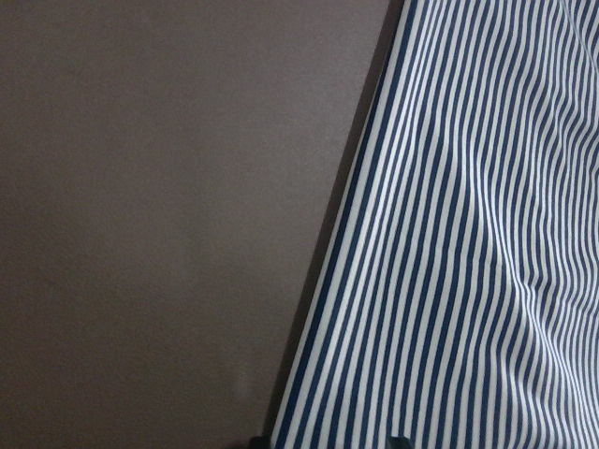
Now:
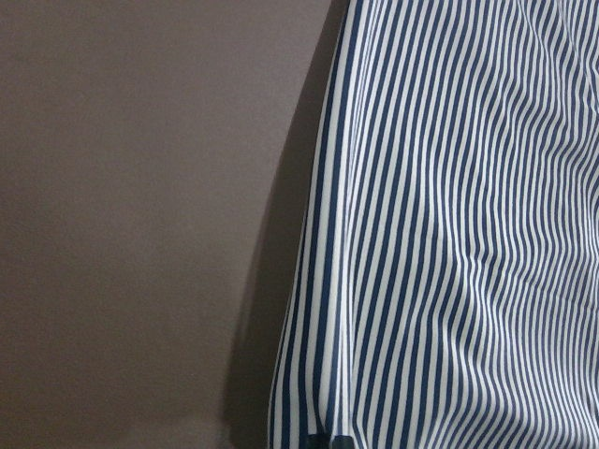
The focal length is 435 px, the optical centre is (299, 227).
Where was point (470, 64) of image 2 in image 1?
[523, 80]
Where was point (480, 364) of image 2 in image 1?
[539, 397]
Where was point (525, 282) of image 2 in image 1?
[578, 309]
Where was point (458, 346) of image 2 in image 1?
[517, 378]
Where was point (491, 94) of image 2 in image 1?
[544, 112]
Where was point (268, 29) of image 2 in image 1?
[322, 43]
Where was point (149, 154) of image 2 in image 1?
[203, 175]
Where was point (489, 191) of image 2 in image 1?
[543, 213]
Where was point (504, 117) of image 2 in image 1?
[557, 135]
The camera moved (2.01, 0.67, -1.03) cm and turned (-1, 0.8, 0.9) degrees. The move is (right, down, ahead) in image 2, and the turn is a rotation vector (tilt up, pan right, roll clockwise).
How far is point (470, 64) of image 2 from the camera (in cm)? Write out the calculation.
Same point in image 1: (523, 80)
Lens distortion: small
Without the rotation = (523, 80) rotated by (1, -0.8, -0.9) degrees = (514, 69)
Parallax in x = 514 − 470 = 44 px
Pixels from centre = 514 − 299 = 215 px
Depth = (focal length × move right − pixels from centre × move ahead) ÷ parallax = (435 × 2.01 − 215 × (-1.03)) ÷ 44 = (874.35 − (-221.45)) ÷ 44 = 1095.8 ÷ 44 = 24.9 cm
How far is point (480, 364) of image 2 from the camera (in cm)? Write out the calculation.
Same point in image 1: (539, 397)
Lens distortion: small
Without the rotation = (539, 397) rotated by (1, -0.8, -0.9) degrees = (532, 383)
Parallax in x = 532 − 480 = 52 px
Pixels from centre = 532 − 299 = 233 px
Depth = (focal length × move right − pixels from centre × move ahead) ÷ parallax = (435 × 2.01 − 233 × (-1.03)) ÷ 52 = (874.35 − (-239.99)) ÷ 52 = 1114.34 ÷ 52 = 21.4 cm
